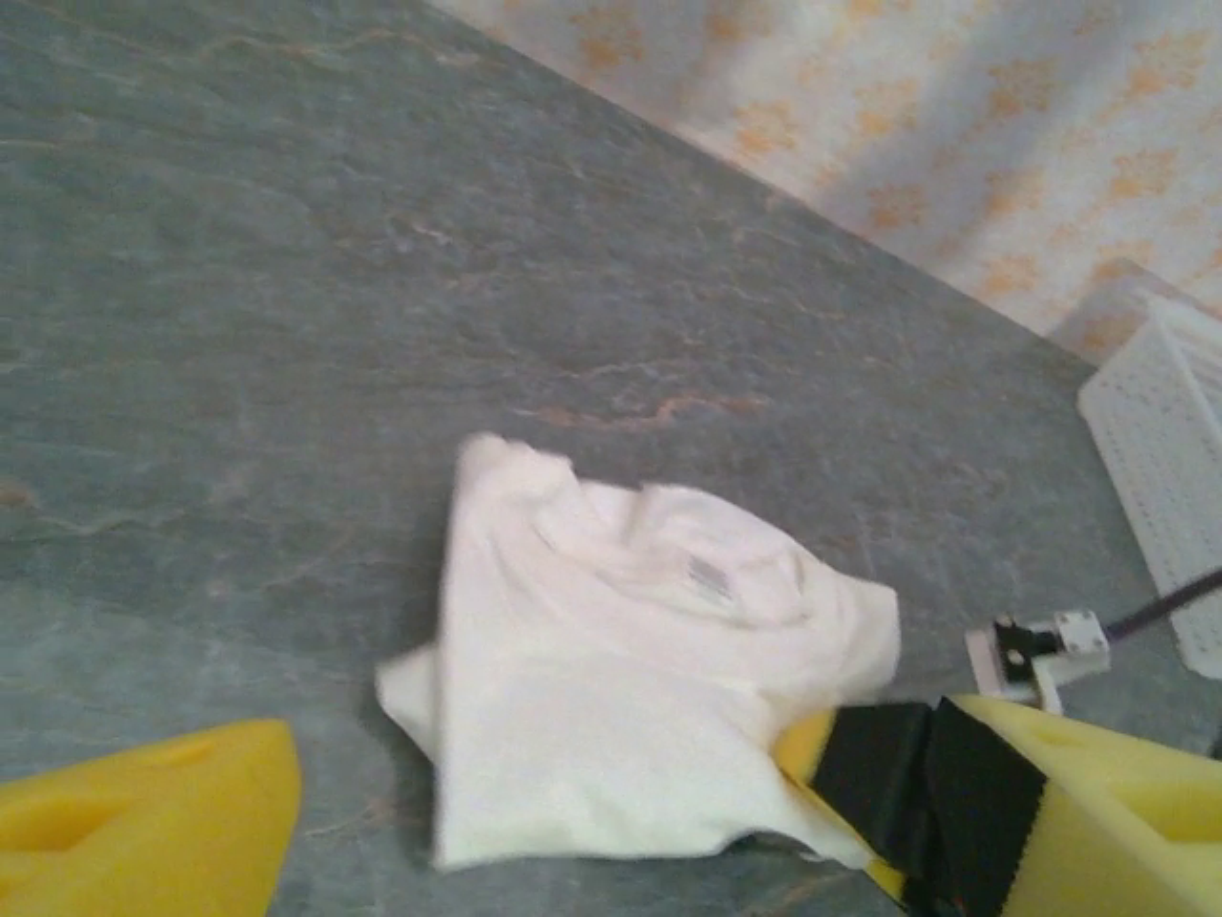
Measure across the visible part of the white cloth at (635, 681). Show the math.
Real size ≈ 16.2 cm
Edge pixels: (607, 857), (666, 487)
Apparent size = √((666 − 607)² + (857 − 487)²) = 375 px
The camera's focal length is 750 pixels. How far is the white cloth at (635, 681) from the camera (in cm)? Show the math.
Distance = focal length × real size ÷ apparent size = 750 × 16.2 ÷ 375 = 32.4 cm
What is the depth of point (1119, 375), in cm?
66.8
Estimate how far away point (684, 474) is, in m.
0.43
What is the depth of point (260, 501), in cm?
31.2
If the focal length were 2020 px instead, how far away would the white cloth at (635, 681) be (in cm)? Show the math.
Distance = focal length × real size ÷ apparent size = 2020 × 16.2 ÷ 375 = 87.3 cm
